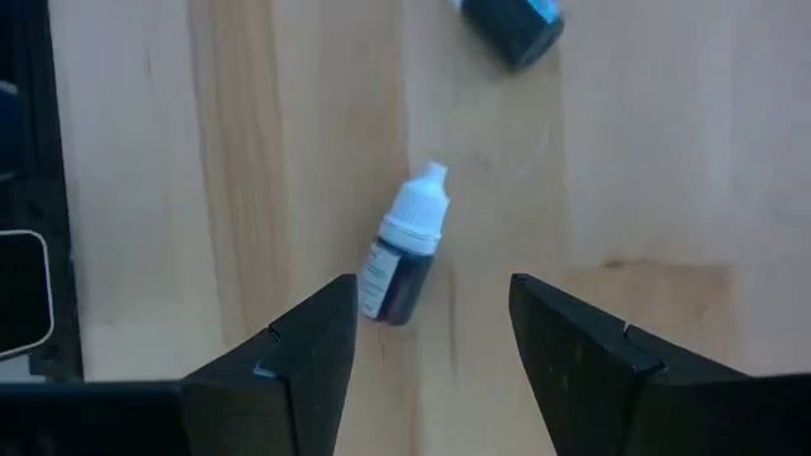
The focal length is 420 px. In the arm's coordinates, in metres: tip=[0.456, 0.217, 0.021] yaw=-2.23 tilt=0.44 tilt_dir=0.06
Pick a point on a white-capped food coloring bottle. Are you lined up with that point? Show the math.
White-capped food coloring bottle: at (406, 248)
Where the gripper would land: (457, 284)
Error right in the image ≈ -0.012 m
Error up in the image ≈ 0.012 m
Image right, in the arm's axes = (cos(yaw), sin(yaw)) = (cos(-2.23), sin(-2.23)) = (-0.612, -0.790)
Image up, in the arm's axes = (-sin(yaw), cos(yaw)) = (0.790, -0.612)
Move = error right · image right + error up · image up = -0.012 · (-0.612, -0.790) + 0.012 · (0.790, -0.612) = (0.017, 0.002) m
Target = tip + move = (0.456, 0.217) + (0.017, 0.002) = (0.473, 0.219) m
Length of the move = √(0.017² + 0.002²) = 0.017 m
Lined up (within 0.02 m)? 0.017 < 0.02, so yes
